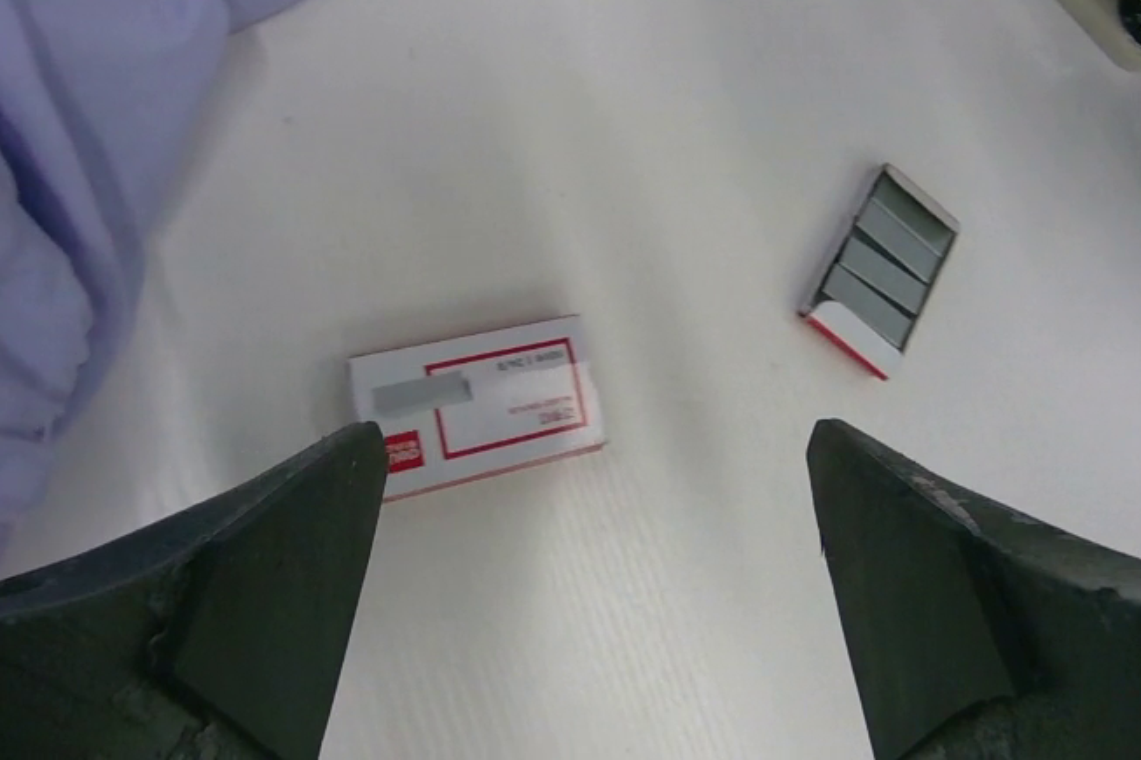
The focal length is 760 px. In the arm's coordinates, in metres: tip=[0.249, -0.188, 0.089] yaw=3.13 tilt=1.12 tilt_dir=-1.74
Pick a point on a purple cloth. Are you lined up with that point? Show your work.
Purple cloth: at (41, 27)
Going straight down, the gripper lands at: (518, 459)
Offset right in the picture ≈ -0.111 m
Offset up in the picture ≈ 0.083 m
Picture right, in the arm's axes = (cos(yaw), sin(yaw)) = (cos(3.13), sin(3.13)) = (-1.000, 0.012)
Picture up, in the arm's axes = (-sin(yaw), cos(yaw)) = (-0.012, -1.000)
Move = offset right × picture right + offset up × picture up = -0.111 × (-1.000, 0.012) + 0.083 × (-0.012, -1.000) = (0.110, -0.084) m
New position = tip + move = (0.249, -0.188) + (0.110, -0.084) = (0.359, -0.272) m
Distance to move = √(0.110² + (-0.084)²) = 0.138 m
Lined up (within 0.02 m)? 0.138 ≥ 0.02, so no
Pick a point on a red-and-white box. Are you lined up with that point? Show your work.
Red-and-white box: at (477, 400)
Going straight down, the gripper lands at: (518, 459)
Offset right in the picture ≈ -0.012 m
Offset up in the picture ≈ 0.016 m
Picture right, in the arm's axes = (cos(yaw), sin(yaw)) = (cos(3.13), sin(3.13)) = (-1.000, 0.012)
Picture up, in the arm's axes = (-sin(yaw), cos(yaw)) = (-0.012, -1.000)
Move = offset right × picture right + offset up × picture up = -0.012 × (-1.000, 0.012) + 0.016 × (-0.012, -1.000) = (0.012, -0.016) m
New position = tip + move = (0.249, -0.188) + (0.012, -0.016) = (0.261, -0.204) m
Distance to move = √(0.012² + (-0.016)²) = 0.02000 m
Lined up (within 0.02 m)? 0.02000 ≥ 0.02, so no
